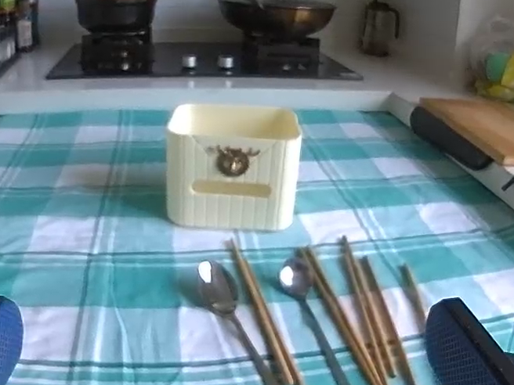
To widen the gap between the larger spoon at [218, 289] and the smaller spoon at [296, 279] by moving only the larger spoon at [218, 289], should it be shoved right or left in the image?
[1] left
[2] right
1
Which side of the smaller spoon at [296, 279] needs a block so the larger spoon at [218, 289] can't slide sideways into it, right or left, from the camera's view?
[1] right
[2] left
2
